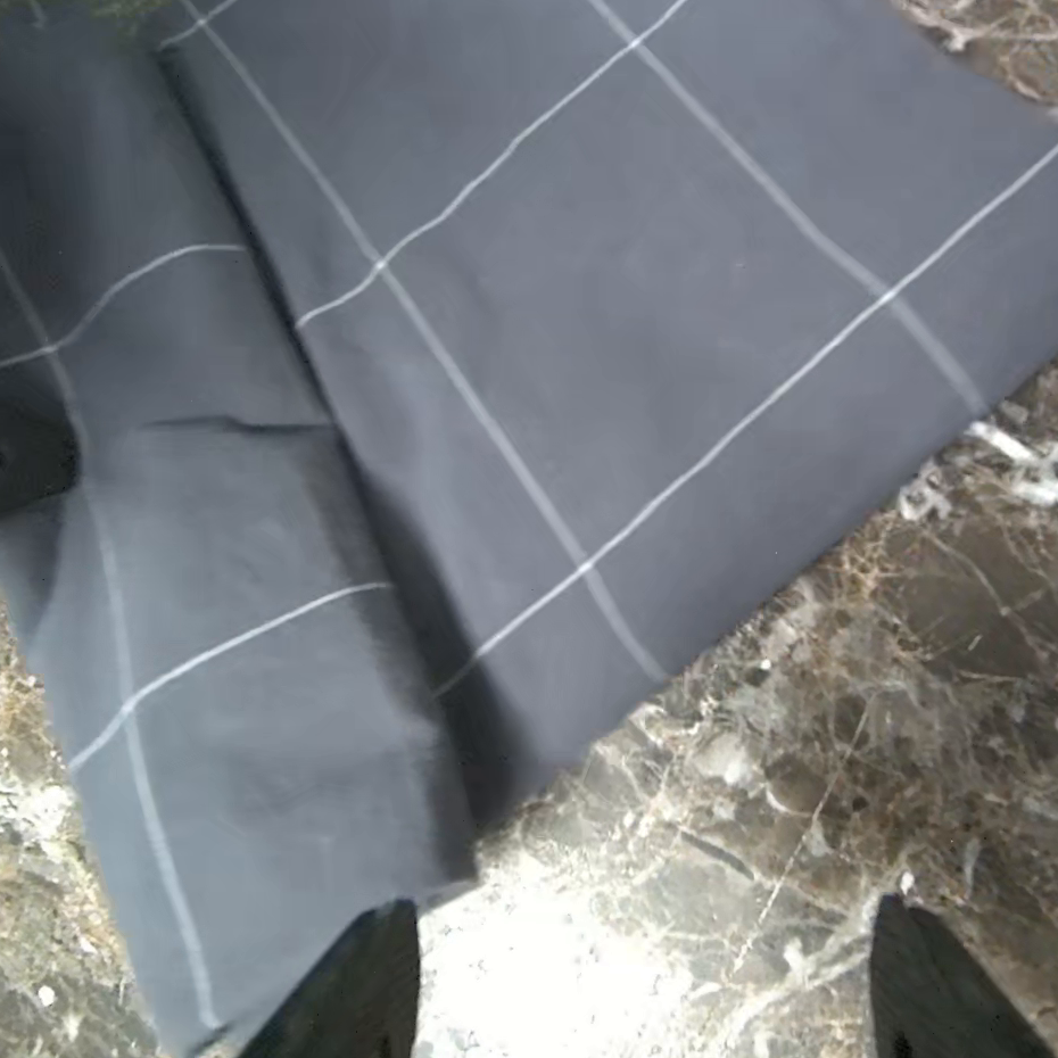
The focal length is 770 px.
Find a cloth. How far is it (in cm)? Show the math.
Position in the image: (527, 251)
Edges: (3, 585), (965, 71)
Size in pixels = sqrt((965 - 3)**2 + (585 - 71)**2) = 1091 px
Physical size ~ 24.5 cm
Depth = focal length * physical size / size in pixels = 770 * 24.5 / 1091 = 17.3 cm
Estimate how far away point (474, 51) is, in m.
0.206
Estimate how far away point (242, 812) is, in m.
0.135
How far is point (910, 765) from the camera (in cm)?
16.2
